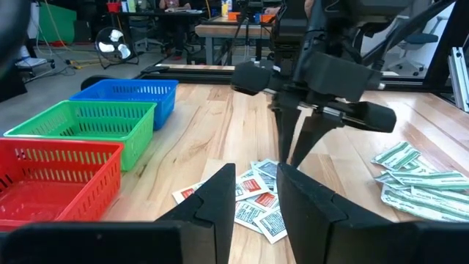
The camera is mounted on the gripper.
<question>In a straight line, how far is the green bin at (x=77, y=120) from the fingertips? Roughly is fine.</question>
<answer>384 mm away.</answer>
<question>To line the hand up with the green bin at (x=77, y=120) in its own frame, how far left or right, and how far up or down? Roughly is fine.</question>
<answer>It's 268 mm to the left and 54 mm down in the gripper's frame.</answer>
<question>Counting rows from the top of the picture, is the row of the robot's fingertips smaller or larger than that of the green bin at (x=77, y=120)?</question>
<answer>The row number is larger for the robot's fingertips.</answer>
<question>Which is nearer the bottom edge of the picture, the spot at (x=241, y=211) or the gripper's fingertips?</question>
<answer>The spot at (x=241, y=211) is closer to the bottom edge than the gripper's fingertips.</answer>
